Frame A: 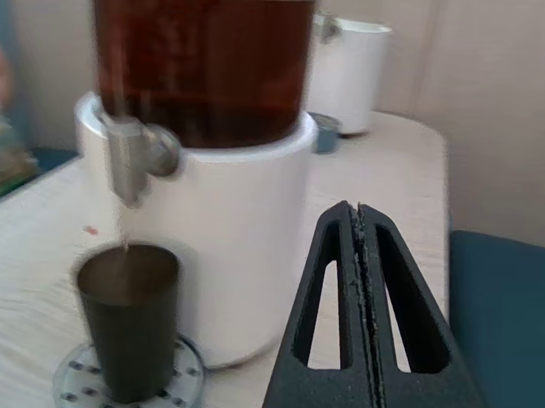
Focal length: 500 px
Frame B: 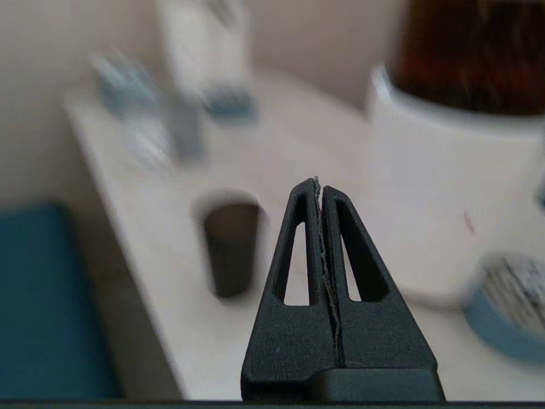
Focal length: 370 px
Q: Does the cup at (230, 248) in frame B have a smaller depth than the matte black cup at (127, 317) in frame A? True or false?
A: False.
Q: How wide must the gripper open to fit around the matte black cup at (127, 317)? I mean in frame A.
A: About 0.064 m.
